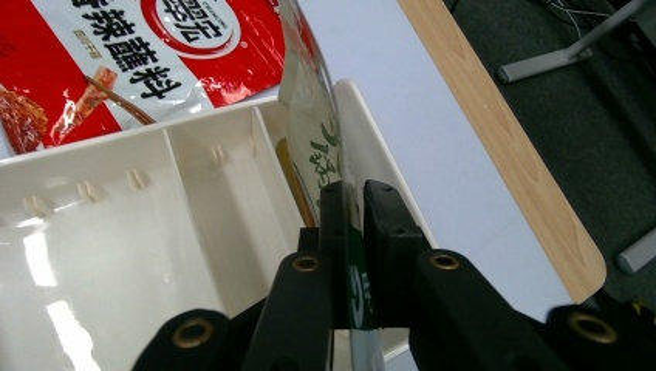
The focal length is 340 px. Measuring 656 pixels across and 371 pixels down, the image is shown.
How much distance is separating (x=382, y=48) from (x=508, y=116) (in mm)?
148

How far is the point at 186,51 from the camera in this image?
24.0 centimetres

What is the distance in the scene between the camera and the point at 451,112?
0.297 metres

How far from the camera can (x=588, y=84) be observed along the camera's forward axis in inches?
55.10

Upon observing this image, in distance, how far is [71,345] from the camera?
0.581 feet

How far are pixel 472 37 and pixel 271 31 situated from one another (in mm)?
1291

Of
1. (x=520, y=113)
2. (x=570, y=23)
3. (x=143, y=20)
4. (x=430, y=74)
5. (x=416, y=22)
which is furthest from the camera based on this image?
(x=570, y=23)

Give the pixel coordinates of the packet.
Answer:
[314, 147]

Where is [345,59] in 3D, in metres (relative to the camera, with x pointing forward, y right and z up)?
(0.285, 0.016, 0.107)

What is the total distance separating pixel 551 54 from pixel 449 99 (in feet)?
4.576

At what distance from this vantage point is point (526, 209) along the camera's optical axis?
0.304 meters

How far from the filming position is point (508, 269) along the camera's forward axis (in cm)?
26.4

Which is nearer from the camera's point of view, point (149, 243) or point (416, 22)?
point (149, 243)

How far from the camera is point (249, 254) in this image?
0.702 ft

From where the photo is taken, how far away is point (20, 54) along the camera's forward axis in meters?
0.199

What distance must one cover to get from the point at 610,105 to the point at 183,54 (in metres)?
1.746

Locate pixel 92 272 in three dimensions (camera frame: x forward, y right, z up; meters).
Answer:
(0.189, -0.133, -0.049)

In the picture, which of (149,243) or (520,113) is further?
(520,113)
